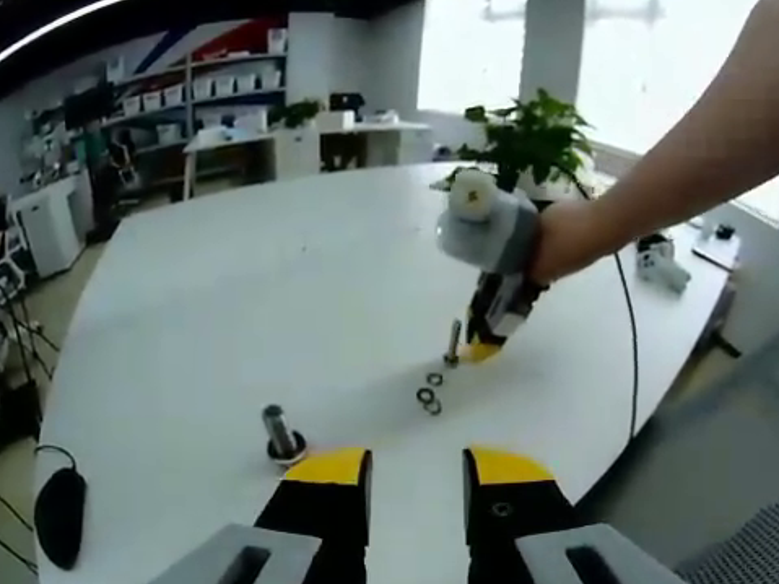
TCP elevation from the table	17.0 centimeters
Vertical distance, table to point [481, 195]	21.2 centimeters
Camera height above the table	28.0 centimeters
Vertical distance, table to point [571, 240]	18.6 centimeters
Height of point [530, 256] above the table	16.2 centimeters
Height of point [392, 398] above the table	0.0 centimeters
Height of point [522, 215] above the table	19.8 centimeters
